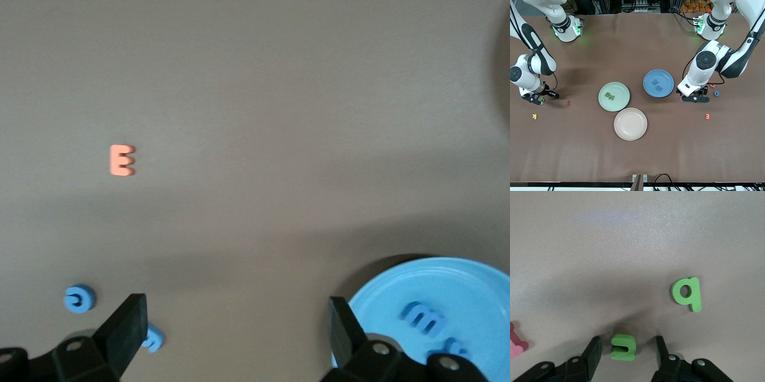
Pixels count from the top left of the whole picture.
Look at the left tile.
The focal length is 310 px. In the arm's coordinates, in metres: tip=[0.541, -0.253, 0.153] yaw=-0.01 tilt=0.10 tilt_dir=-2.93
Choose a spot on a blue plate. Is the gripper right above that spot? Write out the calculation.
Blue plate: at (471, 286)
Going straight down, the gripper lands at: (262, 237)
Gap right in the image ≈ 0.203 m
Gap up in the image ≈ -0.047 m
Image right, in the arm's axes = (cos(yaw), sin(yaw)) = (cos(-0.01), sin(-0.01)) = (1.000, -0.010)
Image up, in the arm's axes = (-sin(yaw), cos(yaw)) = (0.010, 1.000)
Move = gap right × image right + gap up × image up = 0.203 × (1.000, -0.010) + (-0.047) × (0.010, 1.000) = (0.203, -0.049) m
Goal = tip + move = (0.541, -0.253) + (0.203, -0.049) = (0.744, -0.302) m
Length of the move = √(0.203² + (-0.049)²) = 0.209 m
Lined up (within 0.02 m)? 0.209 ≥ 0.02, so no
